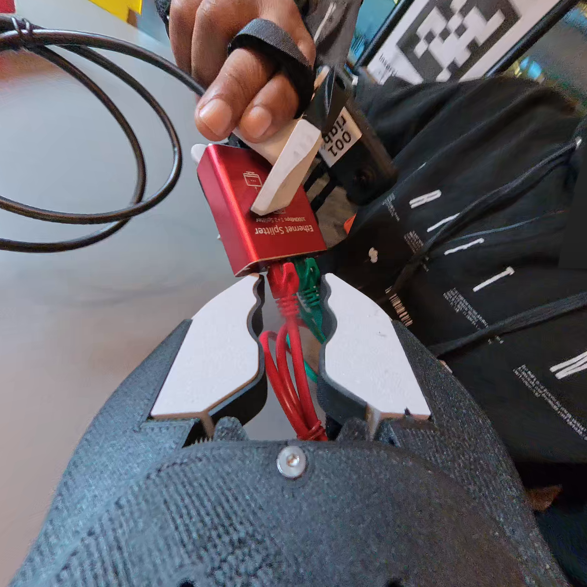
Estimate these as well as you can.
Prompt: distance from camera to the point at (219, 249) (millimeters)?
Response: 274 millimeters

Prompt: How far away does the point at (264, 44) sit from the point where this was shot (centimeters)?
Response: 11.2 centimeters

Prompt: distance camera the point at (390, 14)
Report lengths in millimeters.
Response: 508 millimeters

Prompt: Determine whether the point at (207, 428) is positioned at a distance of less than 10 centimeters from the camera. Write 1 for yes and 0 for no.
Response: 1

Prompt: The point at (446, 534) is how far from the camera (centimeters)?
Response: 4.1 centimeters

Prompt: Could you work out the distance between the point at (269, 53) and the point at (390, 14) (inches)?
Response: 25.4 inches

